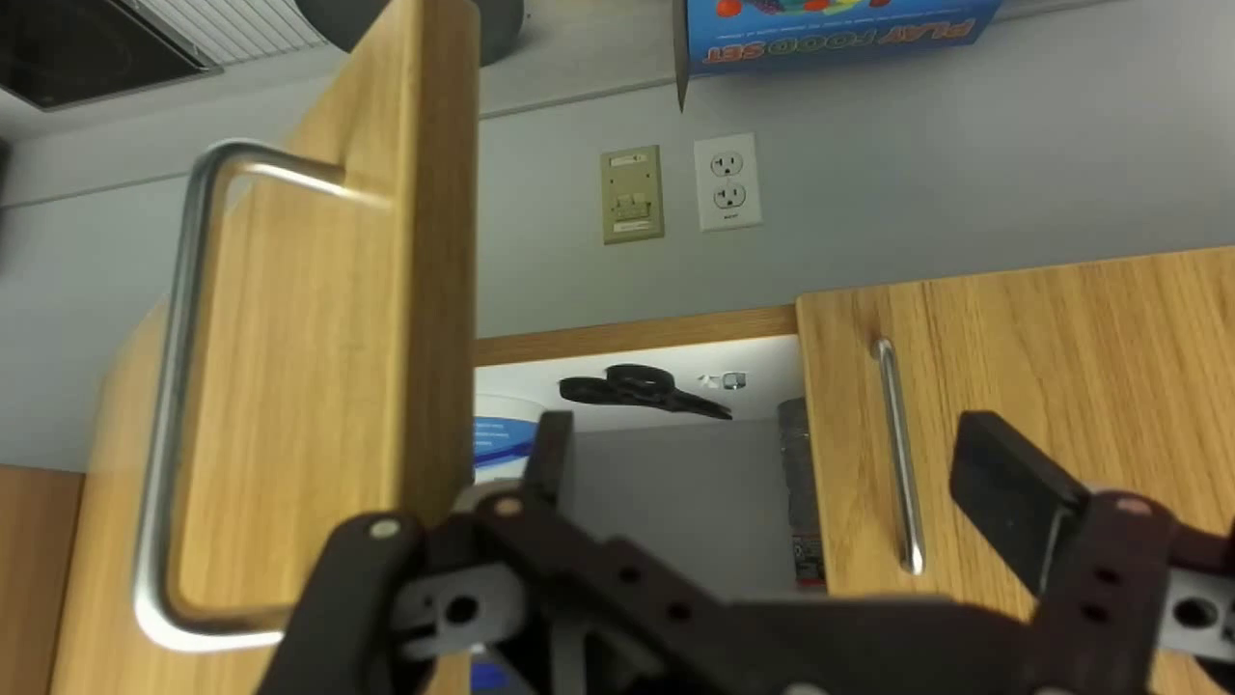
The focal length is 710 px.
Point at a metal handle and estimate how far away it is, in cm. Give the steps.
Position in the image: (893, 402)
Opposite edges: (883, 338), (916, 575)
Apparent size = √((916 − 883)² + (575 − 338)²) = 239 px
True size ≈ 11.1 cm
Distance from the camera = focal length × true size ÷ apparent size = 710 × 11.1 ÷ 239 = 33.0 cm
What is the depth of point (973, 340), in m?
0.35
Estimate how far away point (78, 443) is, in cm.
91.6
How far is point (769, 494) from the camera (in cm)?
63.4
